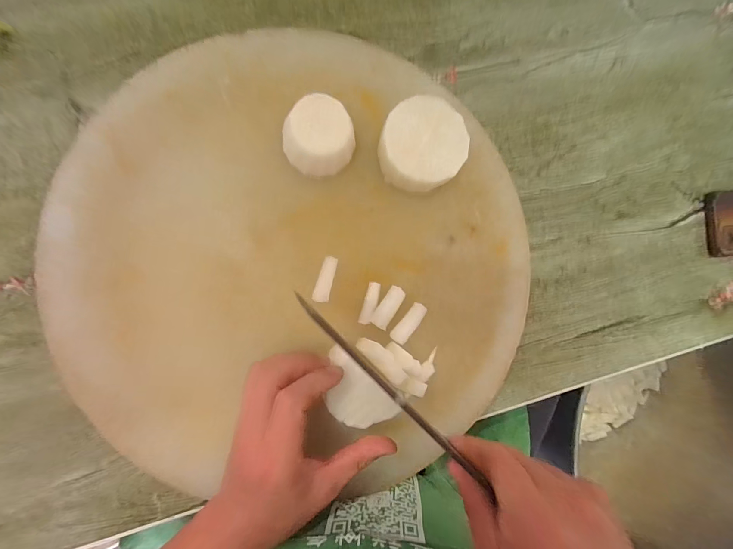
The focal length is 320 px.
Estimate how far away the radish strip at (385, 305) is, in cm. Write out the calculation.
Endpoints: (400, 287), (376, 326)
Actual span ≈ 4.1 cm
Apparent span = √((400 - 376)² + (326 - 287)²) = 46 px
Distance = focal length × actual span / apparent span = 320 × 4.1 / 46 = 28.5 cm
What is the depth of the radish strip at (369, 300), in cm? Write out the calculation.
Endpoints: (376, 282), (364, 324)
Actual span ≈ 3.9 cm
Apparent span = √((376 - 364)² + (324 - 282)²) = 44 px
Distance = focal length × actual span / apparent span = 320 × 3.9 / 44 = 28.4 cm
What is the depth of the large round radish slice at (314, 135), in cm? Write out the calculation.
Endpoints: (318, 93), (318, 177)
Actual span ≈ 6.9 cm
Apparent span = 177 - 93 = 84 px
Distance = focal length × actual span / apparent span = 320 × 6.9 / 84 = 26.3 cm
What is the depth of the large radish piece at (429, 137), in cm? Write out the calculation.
Endpoints: (423, 94), (423, 192)
Actual span ≈ 8.4 cm
Apparent span = 192 - 94 = 98 px
Distance = focal length × actual span / apparent span = 320 × 8.4 / 98 = 27.4 cm
